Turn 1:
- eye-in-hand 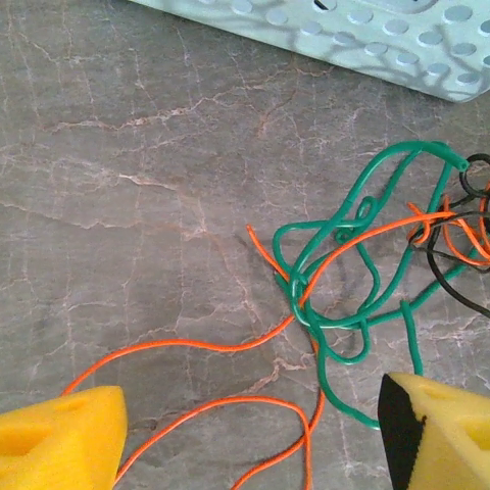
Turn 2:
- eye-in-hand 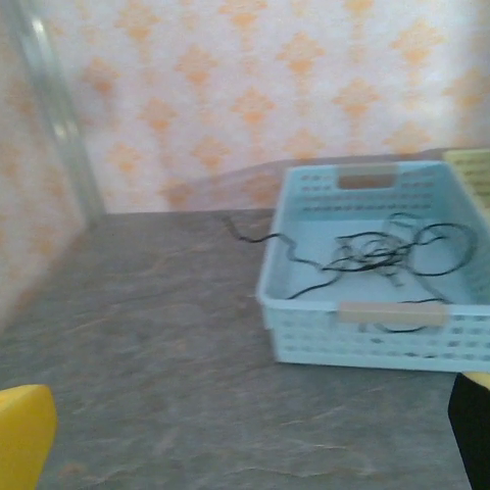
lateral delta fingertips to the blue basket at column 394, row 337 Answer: 12 cm right
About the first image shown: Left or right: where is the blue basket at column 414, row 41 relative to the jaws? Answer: right
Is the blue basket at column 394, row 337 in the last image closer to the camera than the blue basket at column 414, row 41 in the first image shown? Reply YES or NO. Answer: NO
